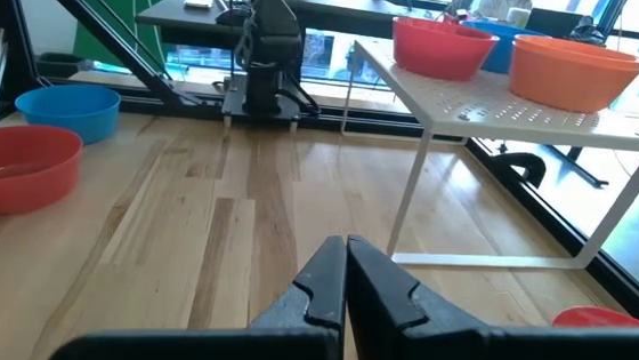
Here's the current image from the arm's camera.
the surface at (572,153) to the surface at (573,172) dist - 0.271 metres
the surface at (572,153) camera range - 2.839 metres
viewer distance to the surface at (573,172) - 2.644 metres
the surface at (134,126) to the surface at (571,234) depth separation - 0.117 metres
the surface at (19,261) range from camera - 0.304 metres
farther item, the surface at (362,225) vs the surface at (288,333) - The surface at (362,225)
